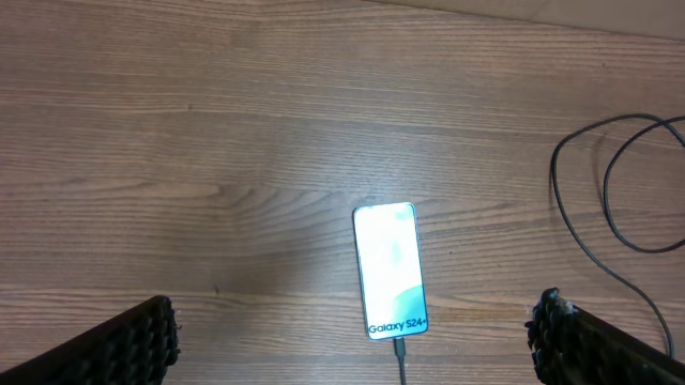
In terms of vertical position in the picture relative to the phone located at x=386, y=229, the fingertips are further down.
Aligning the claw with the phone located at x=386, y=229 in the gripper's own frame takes 5.2 cm right and 15.2 cm down.
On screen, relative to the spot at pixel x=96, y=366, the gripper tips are higher.
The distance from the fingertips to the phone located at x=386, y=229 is 33.0 cm.
